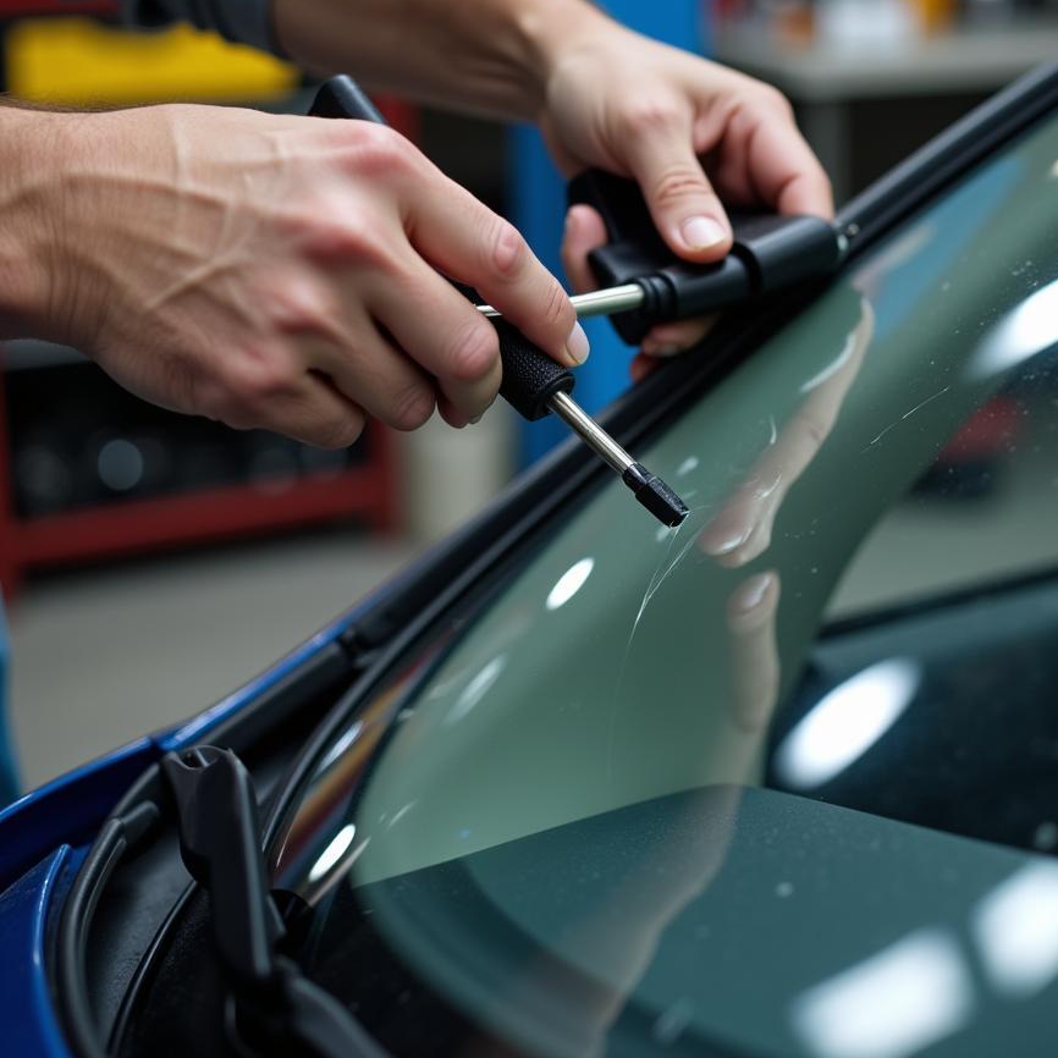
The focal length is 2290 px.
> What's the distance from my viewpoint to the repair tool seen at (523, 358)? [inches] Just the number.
27.4
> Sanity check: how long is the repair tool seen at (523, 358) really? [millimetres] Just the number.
170
